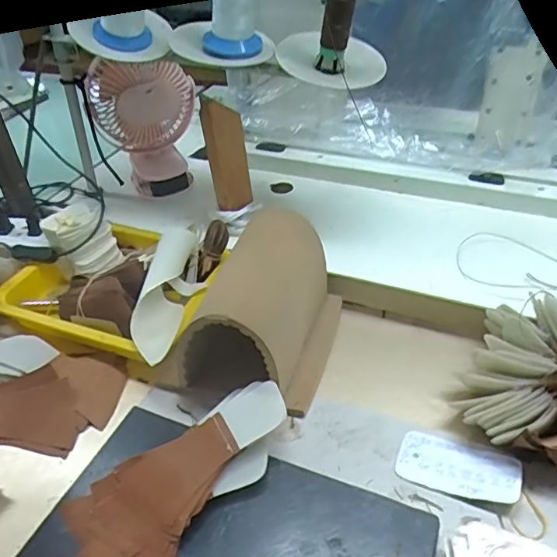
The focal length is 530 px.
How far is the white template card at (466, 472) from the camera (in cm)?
47.7
